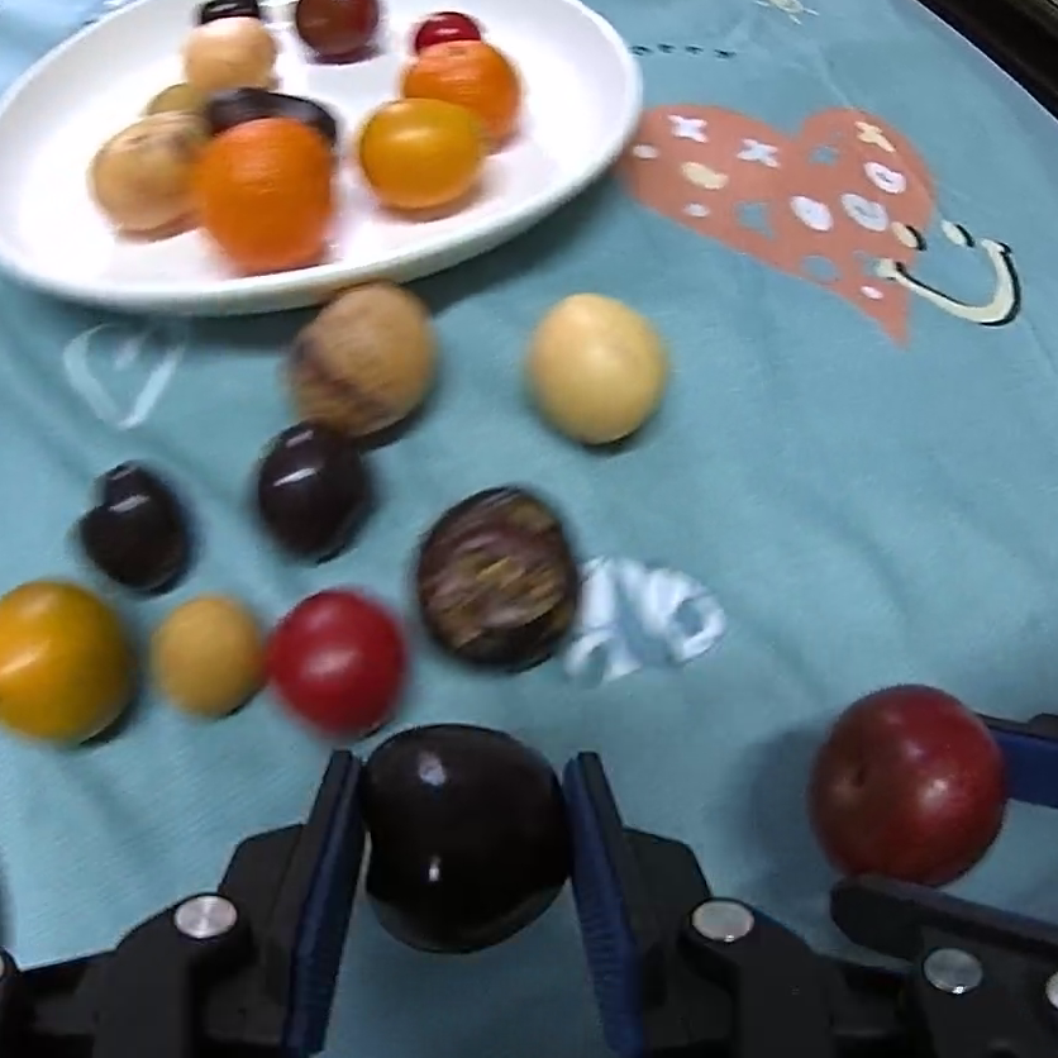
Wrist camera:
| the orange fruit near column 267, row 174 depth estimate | 0.19 m |
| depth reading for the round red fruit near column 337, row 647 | 0.16 m |
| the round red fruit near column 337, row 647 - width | 0.03 m |
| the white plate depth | 0.23 m |
